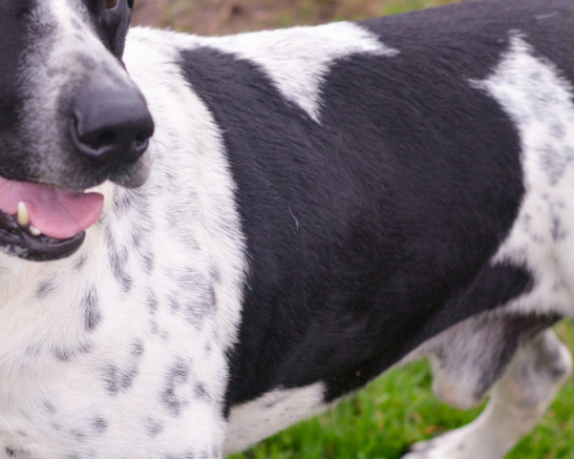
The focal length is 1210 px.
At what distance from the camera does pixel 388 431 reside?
12.7 ft

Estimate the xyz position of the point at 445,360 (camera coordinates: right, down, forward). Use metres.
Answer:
(0.40, 0.33, 3.11)

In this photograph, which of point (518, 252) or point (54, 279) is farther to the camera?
point (518, 252)

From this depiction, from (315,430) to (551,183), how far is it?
55.2 inches

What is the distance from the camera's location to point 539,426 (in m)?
3.90

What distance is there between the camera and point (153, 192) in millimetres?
2447

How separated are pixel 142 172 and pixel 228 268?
0.43 metres

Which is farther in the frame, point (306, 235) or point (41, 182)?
point (306, 235)

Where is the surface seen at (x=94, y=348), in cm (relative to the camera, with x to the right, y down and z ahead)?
(-37, 23, 234)

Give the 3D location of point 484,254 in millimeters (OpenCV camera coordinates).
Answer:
(450, 57, 2786)

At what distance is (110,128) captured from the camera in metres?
2.04

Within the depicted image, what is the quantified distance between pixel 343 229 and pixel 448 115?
0.36 metres

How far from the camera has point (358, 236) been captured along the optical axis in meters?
2.68

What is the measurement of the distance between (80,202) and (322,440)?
180 cm

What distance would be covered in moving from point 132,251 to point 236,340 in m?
0.32

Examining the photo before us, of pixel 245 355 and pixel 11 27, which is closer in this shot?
pixel 11 27

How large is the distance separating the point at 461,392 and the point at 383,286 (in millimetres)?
557

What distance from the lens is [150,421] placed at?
2.40 m

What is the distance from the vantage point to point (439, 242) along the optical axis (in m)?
2.74

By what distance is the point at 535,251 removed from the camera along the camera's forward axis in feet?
9.26

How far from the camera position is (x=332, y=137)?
2.69 meters
